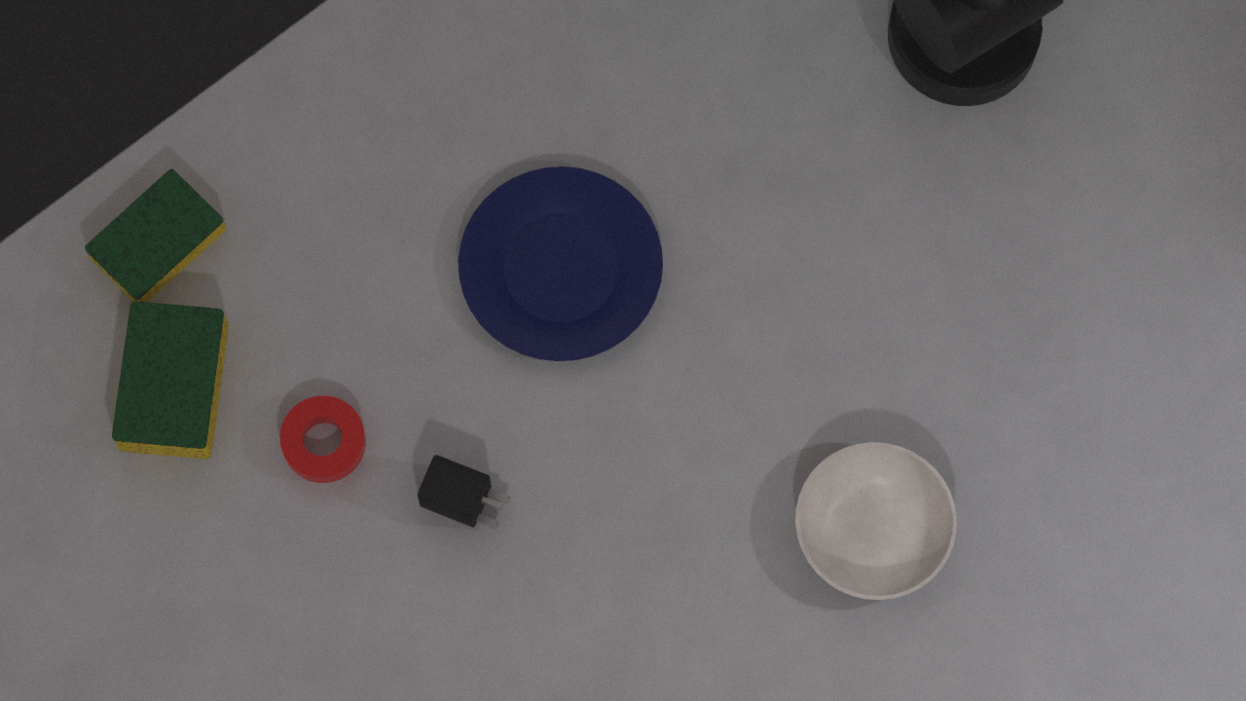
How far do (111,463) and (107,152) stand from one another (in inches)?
36.56

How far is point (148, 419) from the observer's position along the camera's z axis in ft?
8.025

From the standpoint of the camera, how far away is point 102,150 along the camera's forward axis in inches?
131.59

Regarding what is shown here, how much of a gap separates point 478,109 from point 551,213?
110 mm

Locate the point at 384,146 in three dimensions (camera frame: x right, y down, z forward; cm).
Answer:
(-19.5, -16.7, 255.3)

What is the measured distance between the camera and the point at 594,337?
2.495m

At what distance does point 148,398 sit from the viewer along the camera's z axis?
2.451m

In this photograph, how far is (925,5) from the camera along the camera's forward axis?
96.39 inches

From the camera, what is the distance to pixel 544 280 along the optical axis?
2516mm

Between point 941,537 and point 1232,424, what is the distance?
257 mm

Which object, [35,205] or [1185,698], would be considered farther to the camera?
[35,205]

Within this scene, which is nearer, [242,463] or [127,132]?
[242,463]

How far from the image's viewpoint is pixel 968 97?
254.2 centimetres

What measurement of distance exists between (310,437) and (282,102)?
286mm

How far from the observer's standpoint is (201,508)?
246.6 cm

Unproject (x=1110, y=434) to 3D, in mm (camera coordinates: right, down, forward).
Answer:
(388, 67, 2486)
